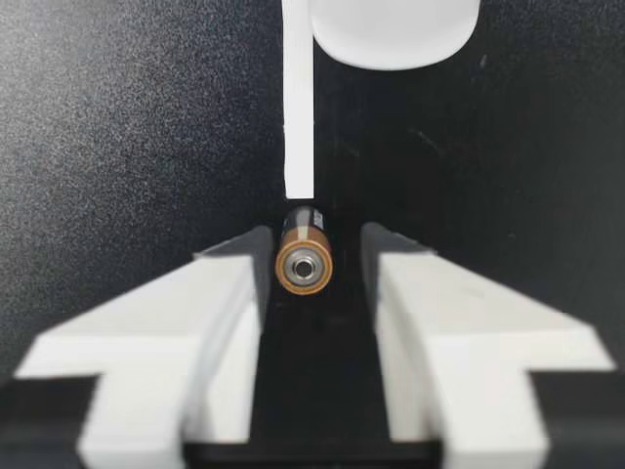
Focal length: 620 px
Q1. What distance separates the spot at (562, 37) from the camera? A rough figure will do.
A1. Roughly 7 inches.

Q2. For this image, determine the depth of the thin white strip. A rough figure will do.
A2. Roughly 7 inches.

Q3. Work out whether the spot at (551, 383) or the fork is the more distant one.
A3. I can't spot any fork.

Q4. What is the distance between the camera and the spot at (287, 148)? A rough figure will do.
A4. Roughly 8 inches.

